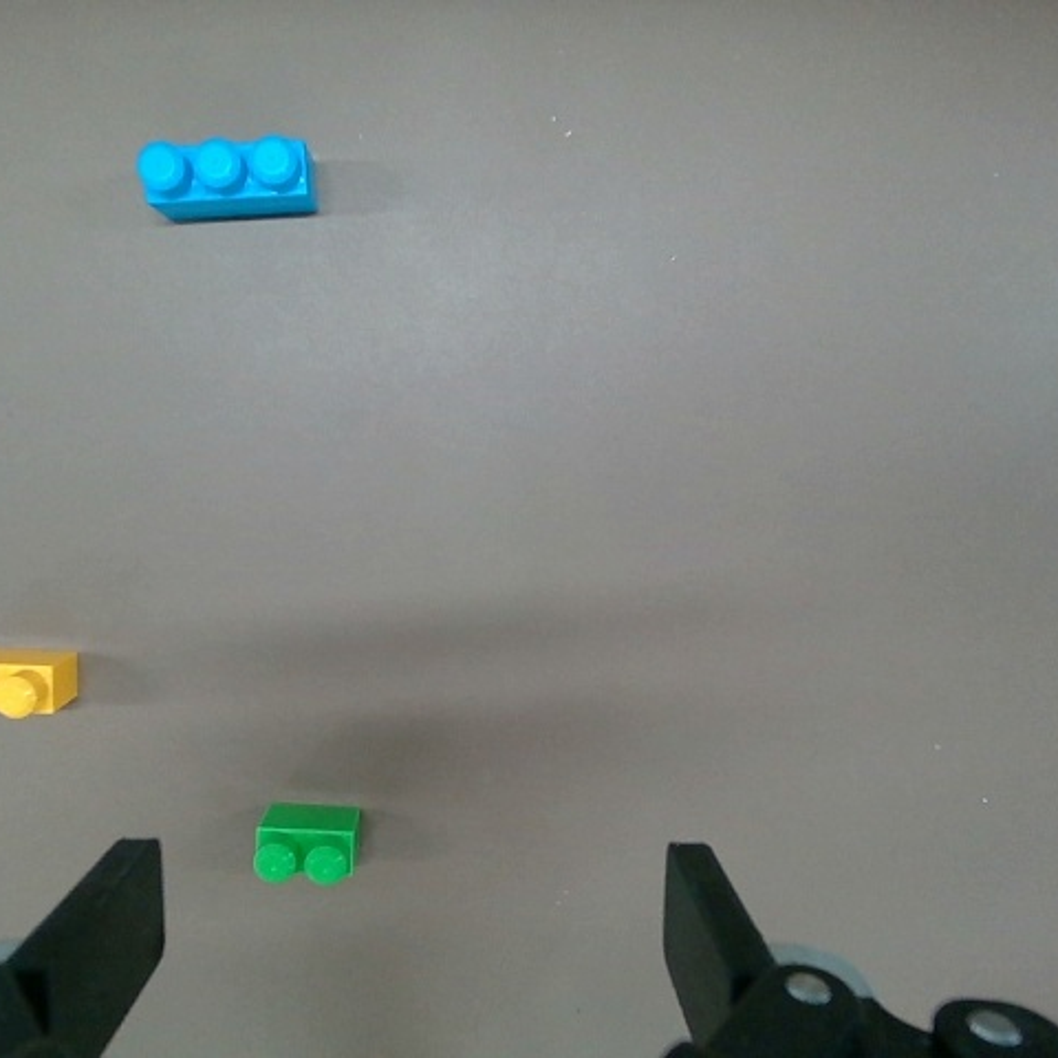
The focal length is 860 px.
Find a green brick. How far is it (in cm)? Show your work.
Pixel: (316, 838)
Opposite edges: (257, 842), (359, 847)
Size in the image = sqrt((359 - 257)^2 + (847 - 842)^2) = 102 px
True size: about 6.4 cm
Depth = focal length * true size / size in the image = 860 * 6.4 / 102 = 54.0 cm
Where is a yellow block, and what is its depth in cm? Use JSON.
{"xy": [20, 684], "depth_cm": 51.6}
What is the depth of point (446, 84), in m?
0.526
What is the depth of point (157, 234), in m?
0.533
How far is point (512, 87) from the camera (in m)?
0.527
